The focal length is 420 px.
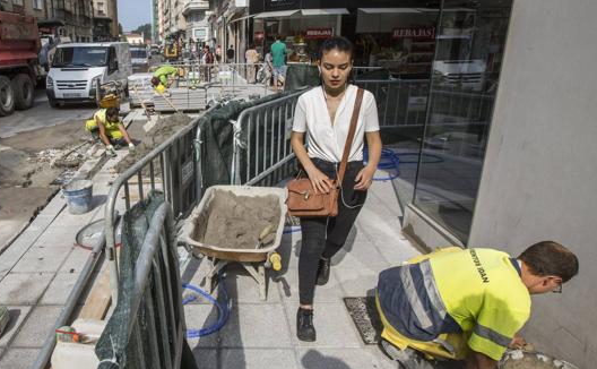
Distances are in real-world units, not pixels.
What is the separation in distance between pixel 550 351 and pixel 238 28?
2964 centimetres

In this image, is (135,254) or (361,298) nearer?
(135,254)

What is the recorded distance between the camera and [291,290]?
361 cm

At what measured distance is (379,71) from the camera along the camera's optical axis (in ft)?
37.5

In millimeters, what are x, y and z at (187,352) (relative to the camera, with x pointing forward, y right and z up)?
(2348, -636, -956)

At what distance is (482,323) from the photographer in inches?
88.9

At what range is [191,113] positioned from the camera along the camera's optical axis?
13013mm

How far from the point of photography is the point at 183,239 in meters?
3.24

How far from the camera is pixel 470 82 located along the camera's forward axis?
4.42 m

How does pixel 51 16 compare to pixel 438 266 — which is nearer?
pixel 438 266

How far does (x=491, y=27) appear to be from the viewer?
3921mm

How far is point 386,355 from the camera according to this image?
2.90 metres

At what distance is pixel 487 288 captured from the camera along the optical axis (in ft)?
7.40

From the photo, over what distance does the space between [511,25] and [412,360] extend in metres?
2.46

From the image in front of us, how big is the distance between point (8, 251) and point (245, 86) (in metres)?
11.7

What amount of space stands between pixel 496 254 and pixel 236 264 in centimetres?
233

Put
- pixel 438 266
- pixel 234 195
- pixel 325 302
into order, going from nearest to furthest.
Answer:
pixel 438 266 < pixel 325 302 < pixel 234 195

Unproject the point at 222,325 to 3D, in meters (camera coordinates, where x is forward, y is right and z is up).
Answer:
(3.08, -0.57, -1.05)

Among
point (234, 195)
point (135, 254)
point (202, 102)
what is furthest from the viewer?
point (202, 102)

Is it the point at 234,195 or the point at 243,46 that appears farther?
the point at 243,46

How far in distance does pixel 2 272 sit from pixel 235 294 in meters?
2.34

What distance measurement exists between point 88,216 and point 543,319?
4.92 metres

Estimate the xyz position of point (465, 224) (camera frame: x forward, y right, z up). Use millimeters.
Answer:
(3933, 1547, -372)
